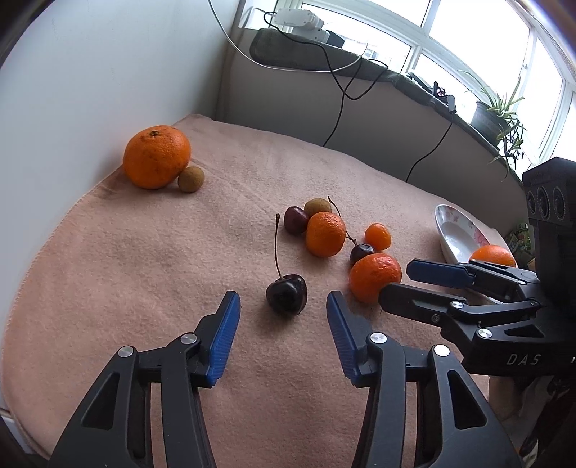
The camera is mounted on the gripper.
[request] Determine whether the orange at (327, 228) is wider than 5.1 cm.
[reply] no
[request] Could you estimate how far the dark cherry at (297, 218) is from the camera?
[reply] approximately 18.8 cm
